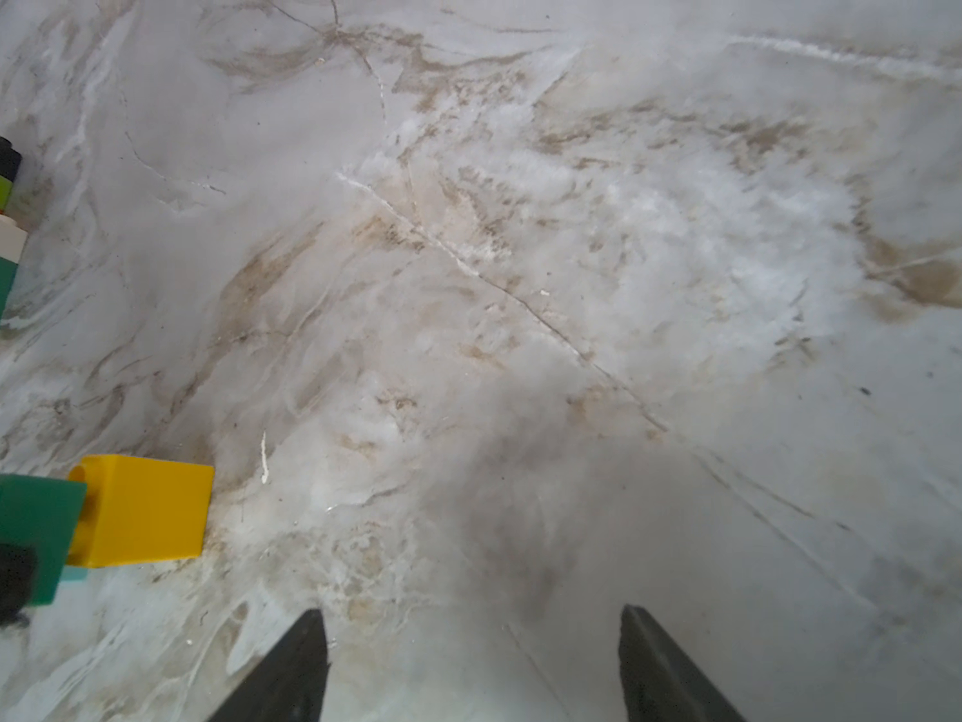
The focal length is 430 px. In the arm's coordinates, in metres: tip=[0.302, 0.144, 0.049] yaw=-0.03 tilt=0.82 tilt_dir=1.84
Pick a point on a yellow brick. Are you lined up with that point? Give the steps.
Yellow brick: at (146, 498)
Spot straight below the gripper: (514, 608)
Error right in the image ≈ -0.118 m
Error up in the image ≈ 0.028 m
Image right, in the arm's axes = (cos(yaw), sin(yaw)) = (cos(-0.03), sin(-0.03)) = (1.000, -0.030)
Image up, in the arm's axes = (-sin(yaw), cos(yaw)) = (0.030, 1.000)
Move = error right × image right + error up × image up = -0.118 × (1.000, -0.030) + 0.028 × (0.030, 1.000) = (-0.117, 0.032) m
Target = tip + move = (0.302, 0.144) + (-0.117, 0.032) = (0.185, 0.176) m
Distance to move = √((-0.117)² + 0.032²) = 0.121 m
Lined up (within 0.02 m)? 0.121 ≥ 0.02, so no
